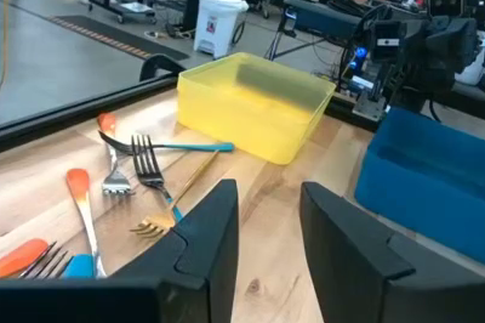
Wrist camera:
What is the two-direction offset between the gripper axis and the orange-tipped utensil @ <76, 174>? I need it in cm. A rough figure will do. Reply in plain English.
The in-plane displacement from the gripper axis to the orange-tipped utensil @ <76, 174> amounts to 16 centimetres to the left and 12 centimetres down.
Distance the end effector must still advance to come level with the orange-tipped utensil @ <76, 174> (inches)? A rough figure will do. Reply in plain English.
Along where the gripper points, the separation between its tips and the orange-tipped utensil @ <76, 174> is 10 inches.
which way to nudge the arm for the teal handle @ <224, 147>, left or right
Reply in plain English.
The teal handle @ <224, 147> lies to the gripper's left.
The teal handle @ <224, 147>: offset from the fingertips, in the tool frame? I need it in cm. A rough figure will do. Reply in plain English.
The TCP reaches the teal handle @ <224, 147> after a tool-frame translation of 2 centimetres to the left, 14 centimetres down and 36 centimetres forward.
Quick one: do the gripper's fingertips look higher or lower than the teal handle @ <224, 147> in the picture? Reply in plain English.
In the picture, the gripper's fingertips appear lower than the teal handle @ <224, 147>.
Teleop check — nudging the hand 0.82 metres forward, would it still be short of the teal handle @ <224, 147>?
no
